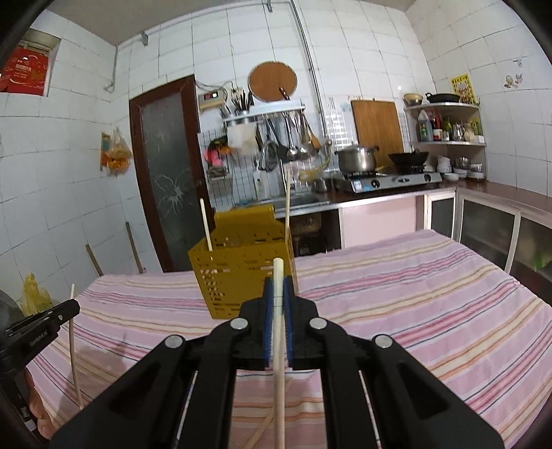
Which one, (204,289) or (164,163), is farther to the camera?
(164,163)

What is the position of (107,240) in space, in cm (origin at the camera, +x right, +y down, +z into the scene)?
(-136.9, 11.2, 131.9)

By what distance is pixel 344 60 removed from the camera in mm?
1320

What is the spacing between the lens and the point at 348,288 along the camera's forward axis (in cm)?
35.1

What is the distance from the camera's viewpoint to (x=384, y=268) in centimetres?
37.9

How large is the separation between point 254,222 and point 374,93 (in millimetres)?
1770

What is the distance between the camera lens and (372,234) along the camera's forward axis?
1.15 m

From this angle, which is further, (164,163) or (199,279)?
(164,163)

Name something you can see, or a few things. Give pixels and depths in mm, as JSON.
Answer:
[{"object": "pink striped cloth", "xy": [413, 294], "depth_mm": 286}, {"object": "pot", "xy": [356, 159], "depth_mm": 1162}, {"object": "door", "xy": [165, 166], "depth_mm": 1528}]

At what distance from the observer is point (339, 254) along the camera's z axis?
47.6 centimetres

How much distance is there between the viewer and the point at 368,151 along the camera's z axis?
3.727 ft

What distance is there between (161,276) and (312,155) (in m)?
1.31

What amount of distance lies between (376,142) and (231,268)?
5.427 feet

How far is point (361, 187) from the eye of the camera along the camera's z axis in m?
1.10

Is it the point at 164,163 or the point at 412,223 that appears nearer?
the point at 412,223

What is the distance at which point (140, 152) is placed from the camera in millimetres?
1473

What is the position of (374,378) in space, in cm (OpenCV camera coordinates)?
(3.1, 4.8, 4.9)

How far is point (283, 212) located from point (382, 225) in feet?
1.98
